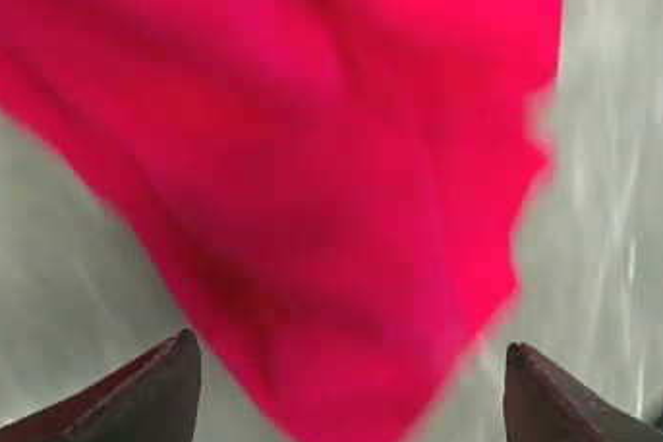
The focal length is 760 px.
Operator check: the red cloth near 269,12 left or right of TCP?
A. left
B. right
A. left
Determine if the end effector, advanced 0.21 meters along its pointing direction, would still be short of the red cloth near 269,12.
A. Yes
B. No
B. No
